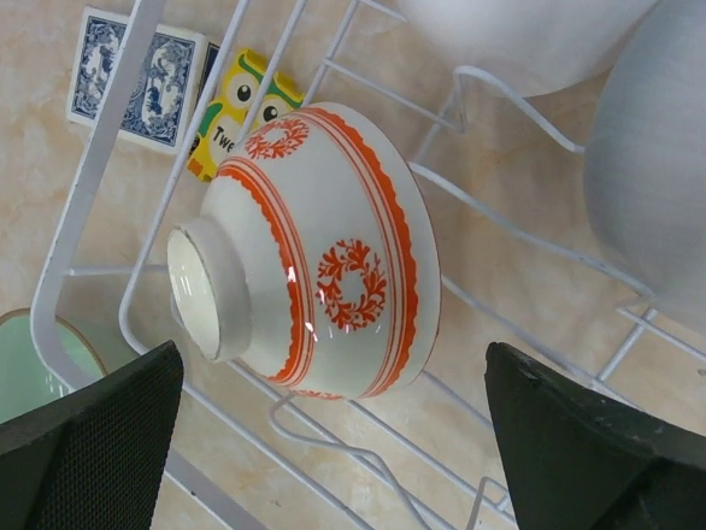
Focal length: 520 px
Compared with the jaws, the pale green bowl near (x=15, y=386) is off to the left.
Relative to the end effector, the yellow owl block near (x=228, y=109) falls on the left.
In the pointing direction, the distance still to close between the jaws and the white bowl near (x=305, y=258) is 2.3 cm.
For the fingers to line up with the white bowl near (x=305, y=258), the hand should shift 0.8 cm to the left.
